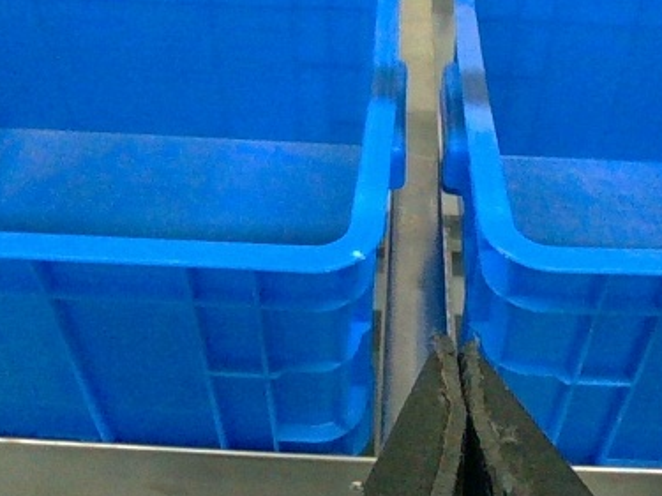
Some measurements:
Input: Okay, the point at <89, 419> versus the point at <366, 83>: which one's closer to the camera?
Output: The point at <89, 419>.
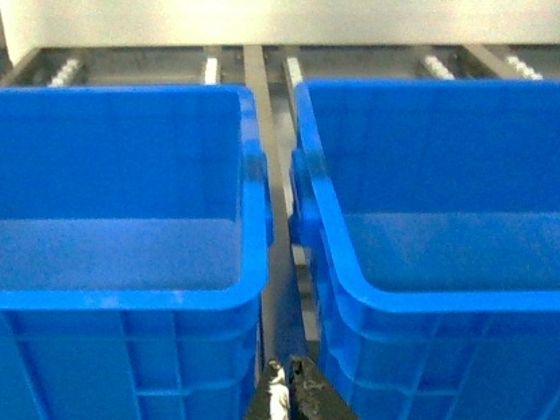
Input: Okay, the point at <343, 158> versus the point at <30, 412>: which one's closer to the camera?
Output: The point at <30, 412>.
